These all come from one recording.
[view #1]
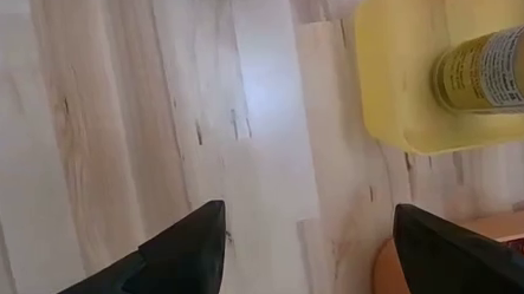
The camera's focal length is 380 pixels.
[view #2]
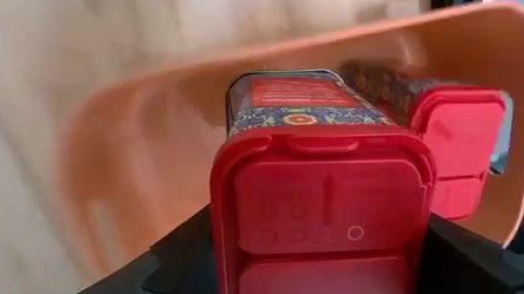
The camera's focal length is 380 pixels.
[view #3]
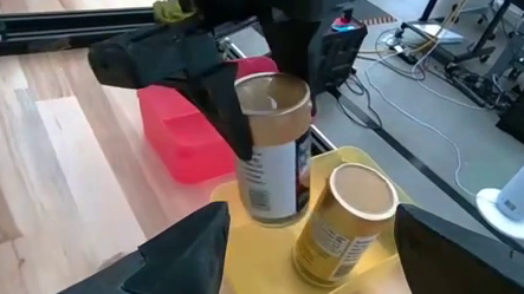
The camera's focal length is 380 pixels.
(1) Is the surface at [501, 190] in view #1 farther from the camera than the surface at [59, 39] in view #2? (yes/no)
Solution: Yes.
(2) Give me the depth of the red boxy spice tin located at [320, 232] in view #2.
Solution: 78 mm.
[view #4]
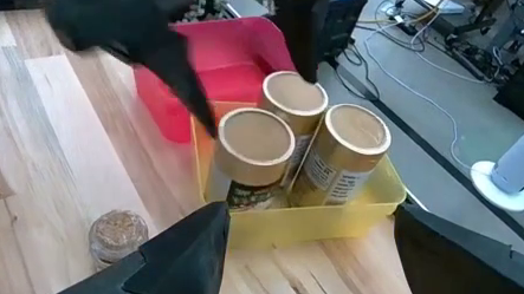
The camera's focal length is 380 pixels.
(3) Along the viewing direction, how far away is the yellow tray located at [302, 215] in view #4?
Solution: 317 mm.
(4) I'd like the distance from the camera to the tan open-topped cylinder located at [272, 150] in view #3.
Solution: 262 mm.
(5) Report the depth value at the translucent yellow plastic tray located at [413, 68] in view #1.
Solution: 308 mm.
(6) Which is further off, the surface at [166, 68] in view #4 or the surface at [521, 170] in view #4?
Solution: The surface at [521, 170] in view #4.
